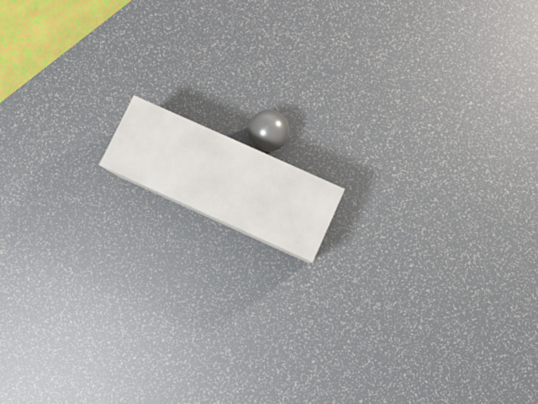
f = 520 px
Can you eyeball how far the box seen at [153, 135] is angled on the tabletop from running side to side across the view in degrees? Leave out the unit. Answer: 24
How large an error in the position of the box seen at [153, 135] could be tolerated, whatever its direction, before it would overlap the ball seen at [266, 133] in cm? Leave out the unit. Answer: 1.1
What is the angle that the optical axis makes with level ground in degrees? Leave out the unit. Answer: 83
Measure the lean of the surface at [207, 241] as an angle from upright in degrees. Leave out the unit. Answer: 90
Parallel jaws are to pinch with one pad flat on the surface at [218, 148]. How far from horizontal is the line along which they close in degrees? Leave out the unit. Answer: 90
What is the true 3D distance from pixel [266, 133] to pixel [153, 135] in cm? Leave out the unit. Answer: 12.2
